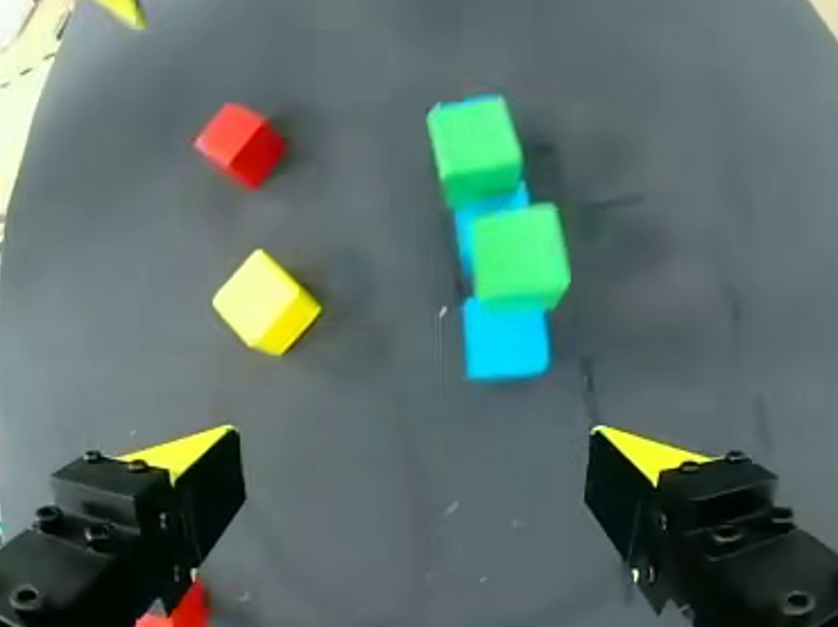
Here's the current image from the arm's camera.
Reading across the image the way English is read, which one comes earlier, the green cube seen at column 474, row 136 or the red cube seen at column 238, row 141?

The red cube.

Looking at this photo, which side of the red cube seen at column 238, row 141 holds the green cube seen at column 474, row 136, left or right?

Right.

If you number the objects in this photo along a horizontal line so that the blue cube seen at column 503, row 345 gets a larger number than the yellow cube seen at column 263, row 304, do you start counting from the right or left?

Left.

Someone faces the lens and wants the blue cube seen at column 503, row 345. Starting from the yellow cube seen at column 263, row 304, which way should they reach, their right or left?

Left.

